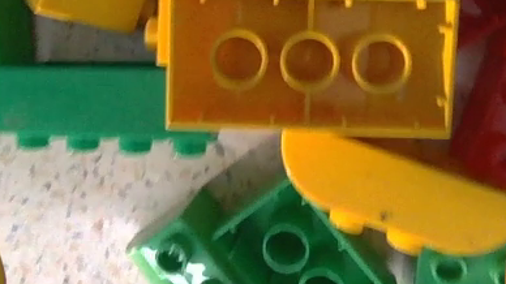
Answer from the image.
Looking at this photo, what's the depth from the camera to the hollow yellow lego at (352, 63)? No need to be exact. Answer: 0.11 m
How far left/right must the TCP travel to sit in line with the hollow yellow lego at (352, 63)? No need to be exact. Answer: 0.02 m right
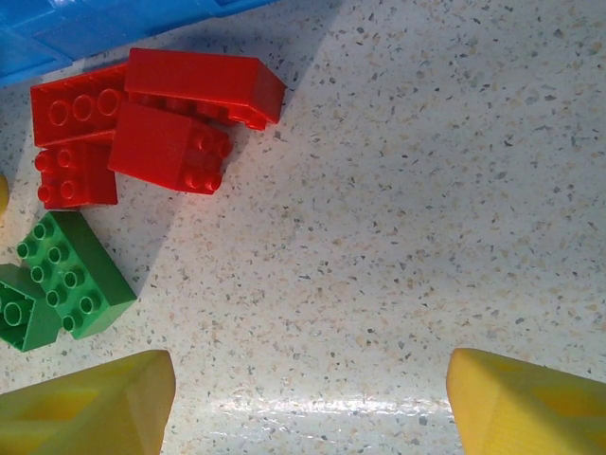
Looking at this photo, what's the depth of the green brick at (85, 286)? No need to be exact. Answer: 0.19 m
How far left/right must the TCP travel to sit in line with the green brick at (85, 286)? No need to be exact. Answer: 0.11 m left
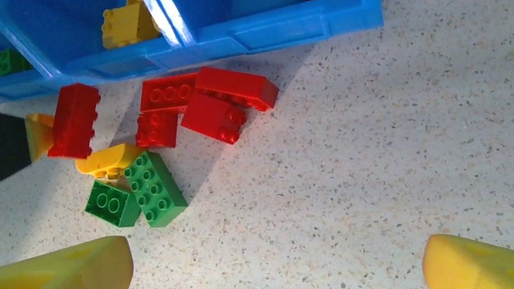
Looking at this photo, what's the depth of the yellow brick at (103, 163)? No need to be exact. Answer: 0.31 m
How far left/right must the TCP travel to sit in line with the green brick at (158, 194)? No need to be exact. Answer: 0.10 m left
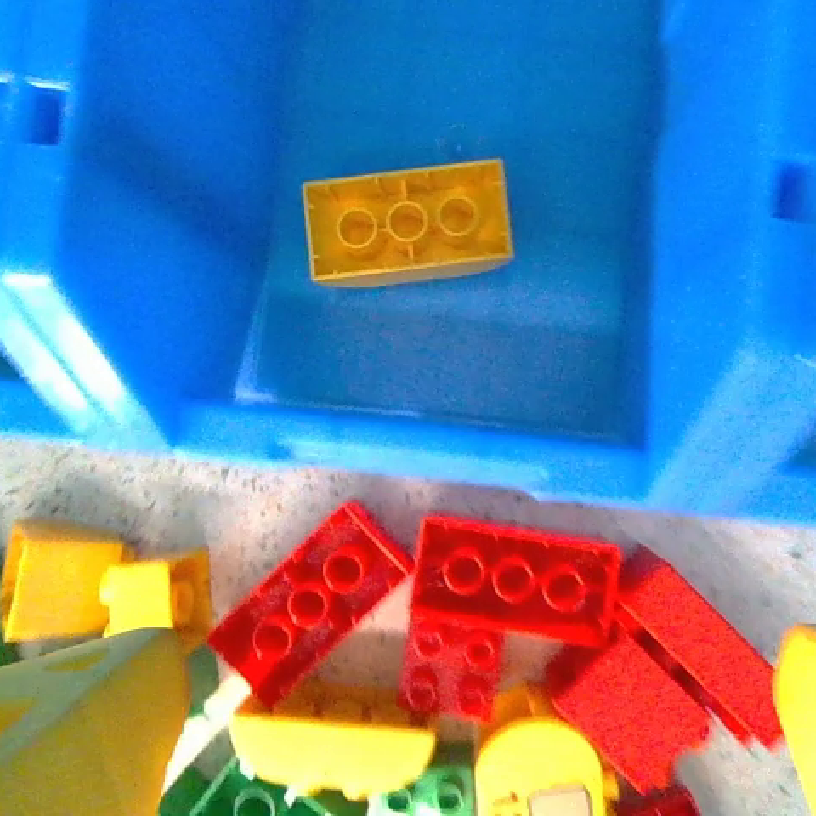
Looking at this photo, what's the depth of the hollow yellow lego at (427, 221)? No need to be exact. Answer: 0.21 m
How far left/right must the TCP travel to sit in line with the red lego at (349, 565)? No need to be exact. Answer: 0.04 m left
